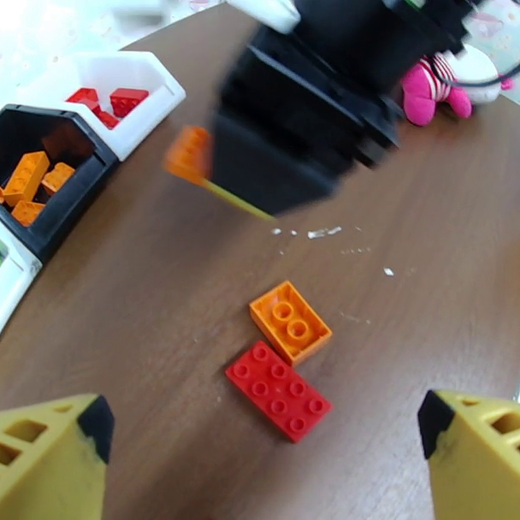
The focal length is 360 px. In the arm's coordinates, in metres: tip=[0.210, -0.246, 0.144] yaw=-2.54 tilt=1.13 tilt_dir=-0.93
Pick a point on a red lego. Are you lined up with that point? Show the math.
Red lego: at (279, 390)
Going straight down, the gripper lands at: (272, 455)
Offset right in the picture ~ 0.004 m
Offset up in the picture ~ 0.040 m
Picture right, in the arm's axes = (cos(yaw), sin(yaw)) = (cos(-2.54), sin(-2.54)) = (-0.824, -0.566)
Picture up, in the arm's axes = (-sin(yaw), cos(yaw)) = (0.566, -0.824)
Move = offset right * picture right + offset up * picture up = 0.004 * (-0.824, -0.566) + 0.040 * (0.566, -0.824) = (0.019, -0.035) m
Target = tip + move = (0.210, -0.246) + (0.019, -0.035) = (0.229, -0.281) m
Length of the move = sqrt(0.019**2 + (-0.035)**2) = 0.040 m
Lined up (within 0.02 m)? 0.040 >= 0.02, so no
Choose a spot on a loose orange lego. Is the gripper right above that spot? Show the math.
Loose orange lego: at (291, 321)
Going straight down, the gripper lands at: (272, 455)
Offset right in the picture ~ 0.014 m
Offset up in the picture ~ 0.089 m
Picture right, in the arm's axes = (cos(yaw), sin(yaw)) = (cos(-2.54), sin(-2.54)) = (-0.824, -0.566)
Picture up, in the arm's axes = (-sin(yaw), cos(yaw)) = (0.566, -0.824)
Move = offset right * picture right + offset up * picture up = 0.014 * (-0.824, -0.566) + 0.089 * (0.566, -0.824) = (0.039, -0.081) m
Target = tip + move = (0.210, -0.246) + (0.039, -0.081) = (0.249, -0.327) m
Length of the move = sqrt(0.039**2 + (-0.081)**2) = 0.090 m
Lined up (within 0.02 m)? 0.090 >= 0.02, so no
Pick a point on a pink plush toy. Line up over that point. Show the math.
Pink plush toy: at (428, 85)
Going straight down, the gripper lands at: (272, 455)
Offset right in the picture ~ 0.196 m
Offset up in the picture ~ 0.348 m
Picture right, in the arm's axes = (cos(yaw), sin(yaw)) = (cos(-2.54), sin(-2.54)) = (-0.824, -0.566)
Picture up, in the arm's axes = (-sin(yaw), cos(yaw)) = (0.566, -0.824)
Move = offset right * picture right + offset up * picture up = 0.196 * (-0.824, -0.566) + 0.348 * (0.566, -0.824) = (0.035, -0.398) m
Target = tip + move = (0.210, -0.246) + (0.035, -0.398) = (0.245, -0.644) m
Length of the move = sqrt(0.035**2 + (-0.398)**2) = 0.400 m
Lined up before moving (within 0.02 m)? 0.400 >= 0.02, so no
